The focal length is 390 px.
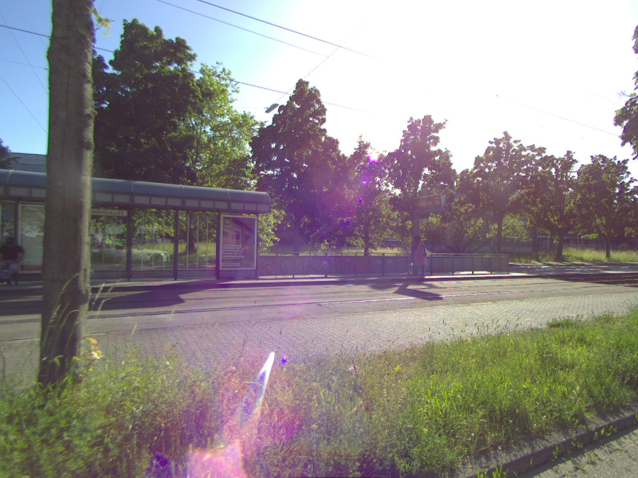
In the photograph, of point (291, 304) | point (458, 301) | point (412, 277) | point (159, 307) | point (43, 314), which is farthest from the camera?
point (412, 277)

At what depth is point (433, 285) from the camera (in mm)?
13362

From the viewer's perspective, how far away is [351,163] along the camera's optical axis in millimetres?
36099

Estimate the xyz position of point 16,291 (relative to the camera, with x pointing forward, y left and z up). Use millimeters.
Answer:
(9755, 7271, -1210)

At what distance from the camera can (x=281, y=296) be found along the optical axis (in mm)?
10049

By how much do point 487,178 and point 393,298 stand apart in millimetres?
37051

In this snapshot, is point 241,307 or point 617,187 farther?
point 617,187

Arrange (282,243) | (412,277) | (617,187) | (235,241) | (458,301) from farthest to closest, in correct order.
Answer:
1. (617,187)
2. (282,243)
3. (412,277)
4. (235,241)
5. (458,301)

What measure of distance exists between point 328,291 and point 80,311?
5.92 meters

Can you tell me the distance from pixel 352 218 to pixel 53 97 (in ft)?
108

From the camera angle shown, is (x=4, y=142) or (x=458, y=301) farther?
(x=4, y=142)

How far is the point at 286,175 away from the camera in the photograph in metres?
31.2

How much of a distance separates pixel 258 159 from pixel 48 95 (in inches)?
1038

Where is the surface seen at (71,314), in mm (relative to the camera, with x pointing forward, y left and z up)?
(7220, 4417, -1303)

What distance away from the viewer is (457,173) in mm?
42776

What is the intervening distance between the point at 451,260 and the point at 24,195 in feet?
54.8

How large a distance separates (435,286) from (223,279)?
22.4ft

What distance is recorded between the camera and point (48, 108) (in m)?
2.41

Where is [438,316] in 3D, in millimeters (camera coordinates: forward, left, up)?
(6923, -2143, -1340)

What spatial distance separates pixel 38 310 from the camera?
7.75 m

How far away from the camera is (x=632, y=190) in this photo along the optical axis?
50533 millimetres

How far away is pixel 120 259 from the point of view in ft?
77.3

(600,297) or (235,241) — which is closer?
(600,297)
